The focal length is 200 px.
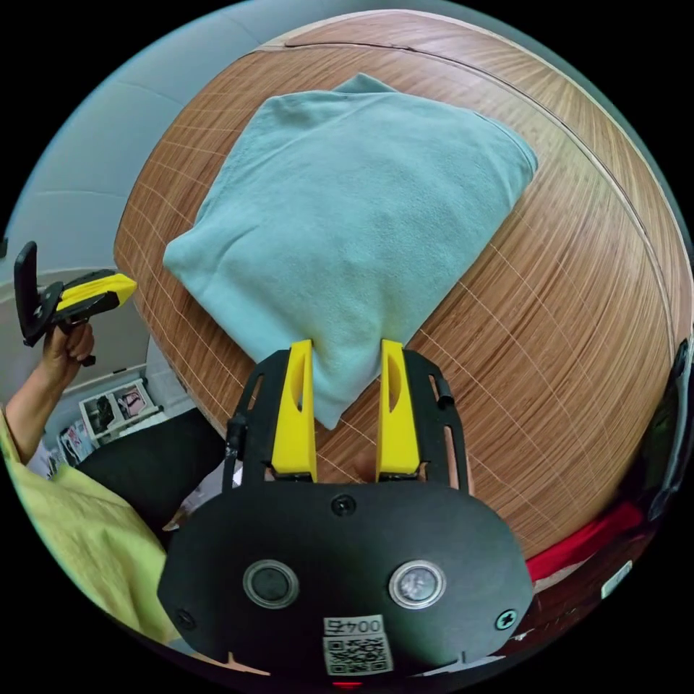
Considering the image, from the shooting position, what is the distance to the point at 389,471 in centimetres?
6.2

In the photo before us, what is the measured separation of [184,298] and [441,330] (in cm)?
37.2

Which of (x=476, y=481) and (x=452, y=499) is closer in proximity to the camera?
(x=452, y=499)

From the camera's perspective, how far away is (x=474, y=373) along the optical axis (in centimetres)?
18.8

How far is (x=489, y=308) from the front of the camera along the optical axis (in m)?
0.171

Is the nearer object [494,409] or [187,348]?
[494,409]

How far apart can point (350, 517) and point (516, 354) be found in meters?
0.224

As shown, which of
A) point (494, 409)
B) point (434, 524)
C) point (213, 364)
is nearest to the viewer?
point (434, 524)

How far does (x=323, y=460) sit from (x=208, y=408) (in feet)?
0.698

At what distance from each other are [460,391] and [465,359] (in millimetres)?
35

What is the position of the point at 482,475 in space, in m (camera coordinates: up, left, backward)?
(-0.166, -0.180, -0.208)

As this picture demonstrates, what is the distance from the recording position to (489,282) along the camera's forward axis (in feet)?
0.543

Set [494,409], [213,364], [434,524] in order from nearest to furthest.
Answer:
[434,524] → [494,409] → [213,364]

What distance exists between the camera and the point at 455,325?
0.183 m

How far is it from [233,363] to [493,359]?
0.320 m

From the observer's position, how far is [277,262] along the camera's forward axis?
14.6cm

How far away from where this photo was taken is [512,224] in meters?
0.144

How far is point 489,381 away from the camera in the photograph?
18.6 centimetres

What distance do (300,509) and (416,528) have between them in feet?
0.104

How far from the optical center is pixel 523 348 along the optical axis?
0.556ft

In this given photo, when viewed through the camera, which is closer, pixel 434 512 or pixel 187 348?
pixel 434 512

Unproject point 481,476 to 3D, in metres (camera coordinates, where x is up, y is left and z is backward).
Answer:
(-0.169, -0.179, -0.209)

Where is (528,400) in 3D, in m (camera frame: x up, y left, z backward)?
(-0.056, -0.209, -0.177)
